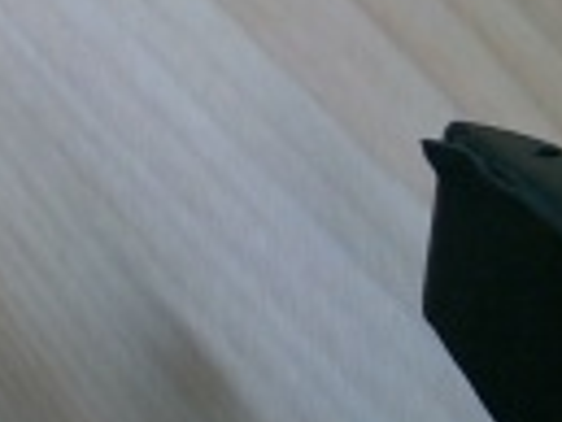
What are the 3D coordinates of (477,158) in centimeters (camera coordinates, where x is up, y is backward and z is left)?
(0.5, -9.4, -1.7)

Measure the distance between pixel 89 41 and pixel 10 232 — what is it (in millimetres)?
33

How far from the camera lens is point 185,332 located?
0.443ft

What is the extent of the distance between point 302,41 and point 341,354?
5.0cm

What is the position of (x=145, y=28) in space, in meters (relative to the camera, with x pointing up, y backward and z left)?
(0.029, -0.147, 0.021)

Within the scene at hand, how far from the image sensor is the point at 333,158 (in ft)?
0.499

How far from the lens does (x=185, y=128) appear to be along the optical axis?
0.144 metres

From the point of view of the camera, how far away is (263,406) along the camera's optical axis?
136mm

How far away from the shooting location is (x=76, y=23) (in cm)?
14.3

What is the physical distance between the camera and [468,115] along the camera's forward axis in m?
0.164

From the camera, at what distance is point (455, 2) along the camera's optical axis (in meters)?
0.170

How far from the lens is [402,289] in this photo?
15.0 cm

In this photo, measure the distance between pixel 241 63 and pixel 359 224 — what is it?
3.1 cm

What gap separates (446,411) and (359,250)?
0.025m

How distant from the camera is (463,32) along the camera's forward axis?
0.169 m

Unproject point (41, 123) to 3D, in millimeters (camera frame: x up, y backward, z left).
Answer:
(13, -136, 35)
